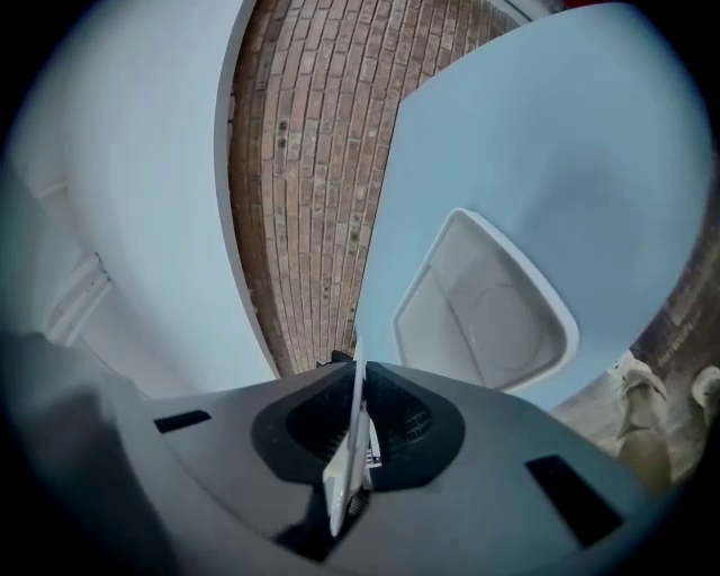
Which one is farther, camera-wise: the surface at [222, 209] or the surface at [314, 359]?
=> surface at [314, 359]
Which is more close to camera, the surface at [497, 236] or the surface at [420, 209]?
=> surface at [497, 236]
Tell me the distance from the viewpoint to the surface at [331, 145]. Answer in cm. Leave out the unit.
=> 59.7
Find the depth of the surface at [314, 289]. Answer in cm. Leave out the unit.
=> 103.7
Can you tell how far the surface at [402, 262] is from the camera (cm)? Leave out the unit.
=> 47.8
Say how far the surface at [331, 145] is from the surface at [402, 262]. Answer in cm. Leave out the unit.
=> 58.5
